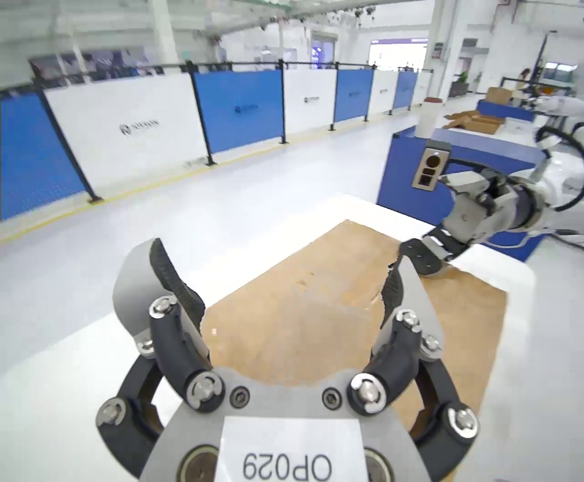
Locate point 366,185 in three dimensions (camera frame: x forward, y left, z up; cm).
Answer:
(236.0, -89.5, 65.8)

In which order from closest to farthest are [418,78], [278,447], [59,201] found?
[278,447]
[59,201]
[418,78]

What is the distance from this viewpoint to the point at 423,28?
179.49 inches

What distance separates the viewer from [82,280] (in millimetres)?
1356

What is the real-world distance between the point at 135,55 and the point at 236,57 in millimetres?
1836

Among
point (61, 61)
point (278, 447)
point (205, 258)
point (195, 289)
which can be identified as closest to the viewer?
point (278, 447)

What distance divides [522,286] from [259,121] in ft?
11.159

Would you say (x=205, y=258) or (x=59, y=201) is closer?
(x=205, y=258)

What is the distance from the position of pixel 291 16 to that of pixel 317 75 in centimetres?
225.1

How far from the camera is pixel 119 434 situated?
5.6 centimetres

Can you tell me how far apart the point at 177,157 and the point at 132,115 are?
0.603 meters

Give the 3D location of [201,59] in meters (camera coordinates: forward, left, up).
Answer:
(3.933, 1.546, 3.519)

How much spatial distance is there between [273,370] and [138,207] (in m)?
2.397

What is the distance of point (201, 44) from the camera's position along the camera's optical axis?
3.844 metres

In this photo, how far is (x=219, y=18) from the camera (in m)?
3.802

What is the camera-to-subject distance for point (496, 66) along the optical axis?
15.782 ft

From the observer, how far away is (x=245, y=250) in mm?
560

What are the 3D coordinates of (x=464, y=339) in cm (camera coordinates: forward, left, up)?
(20.7, -18.0, -9.2)

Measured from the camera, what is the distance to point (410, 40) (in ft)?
15.820

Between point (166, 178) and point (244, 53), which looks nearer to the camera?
point (166, 178)

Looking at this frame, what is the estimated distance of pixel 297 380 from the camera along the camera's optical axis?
181mm

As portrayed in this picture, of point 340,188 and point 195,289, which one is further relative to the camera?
point 340,188

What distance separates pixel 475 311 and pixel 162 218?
83.97 inches
